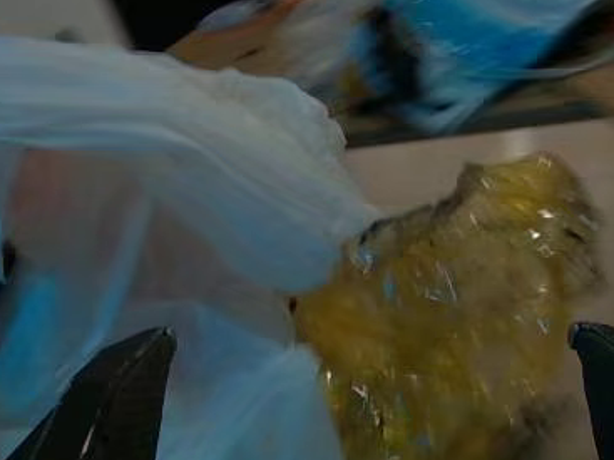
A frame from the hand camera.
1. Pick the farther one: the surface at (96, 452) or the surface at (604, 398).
surface at (604, 398)
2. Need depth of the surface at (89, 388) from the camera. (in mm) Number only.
84
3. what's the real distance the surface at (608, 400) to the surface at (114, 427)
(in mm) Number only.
69
